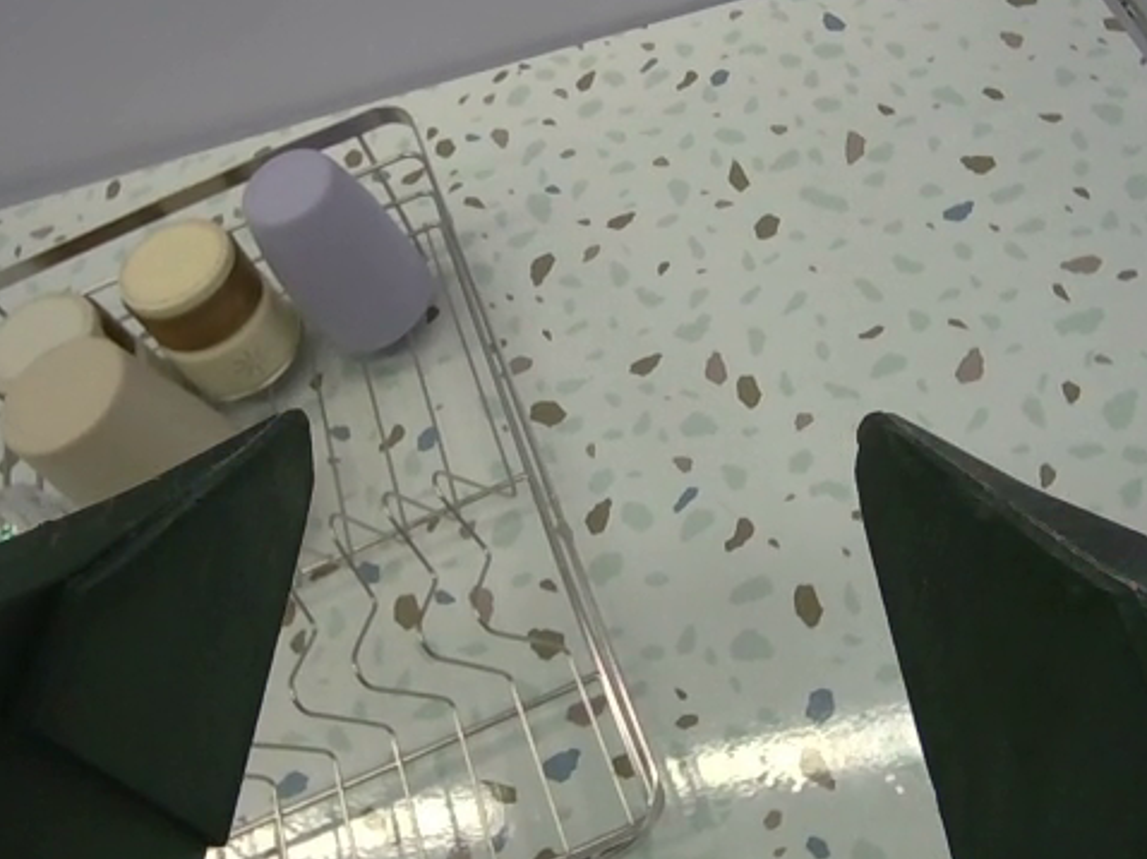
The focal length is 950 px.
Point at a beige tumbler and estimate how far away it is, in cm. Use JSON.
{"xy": [94, 418], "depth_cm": 39.9}
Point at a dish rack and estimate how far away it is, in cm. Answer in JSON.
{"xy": [452, 735], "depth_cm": 44.9}
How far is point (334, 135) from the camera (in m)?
0.681
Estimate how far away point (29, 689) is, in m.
0.075
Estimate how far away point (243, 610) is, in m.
0.120
